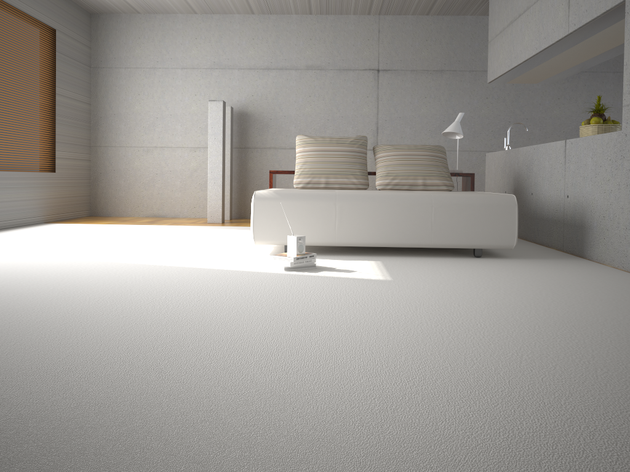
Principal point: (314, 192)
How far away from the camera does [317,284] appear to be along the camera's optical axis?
3.23 meters

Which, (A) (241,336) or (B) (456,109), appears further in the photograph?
(B) (456,109)

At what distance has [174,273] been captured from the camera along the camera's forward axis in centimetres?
351

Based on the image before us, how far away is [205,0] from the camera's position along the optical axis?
25.4ft

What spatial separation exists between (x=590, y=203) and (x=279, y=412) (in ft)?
12.5

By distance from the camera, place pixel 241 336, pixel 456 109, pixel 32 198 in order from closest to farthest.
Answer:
pixel 241 336
pixel 32 198
pixel 456 109

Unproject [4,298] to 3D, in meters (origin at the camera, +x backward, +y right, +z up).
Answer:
(-2.73, -1.56, -0.53)

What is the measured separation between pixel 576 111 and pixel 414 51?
2624mm

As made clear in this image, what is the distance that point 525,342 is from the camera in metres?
2.11

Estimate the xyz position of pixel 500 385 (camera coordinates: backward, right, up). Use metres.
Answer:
(-1.66, 0.57, -0.59)

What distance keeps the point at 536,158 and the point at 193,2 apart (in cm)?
519

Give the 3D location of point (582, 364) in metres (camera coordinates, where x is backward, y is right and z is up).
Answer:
(-1.87, 0.92, -0.59)

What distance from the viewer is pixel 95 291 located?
115 inches

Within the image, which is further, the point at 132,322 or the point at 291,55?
the point at 291,55

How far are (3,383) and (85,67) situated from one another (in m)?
7.52

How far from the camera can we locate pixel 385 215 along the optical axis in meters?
4.37

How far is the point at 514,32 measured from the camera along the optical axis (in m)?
6.34

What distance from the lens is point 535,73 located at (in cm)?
666

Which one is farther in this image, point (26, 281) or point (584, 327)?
point (26, 281)

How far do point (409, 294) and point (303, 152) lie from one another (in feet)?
10.2

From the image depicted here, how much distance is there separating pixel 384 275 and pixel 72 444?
8.23 ft

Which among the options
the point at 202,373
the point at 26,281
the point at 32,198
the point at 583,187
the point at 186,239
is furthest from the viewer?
the point at 32,198

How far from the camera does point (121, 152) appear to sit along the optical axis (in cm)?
844
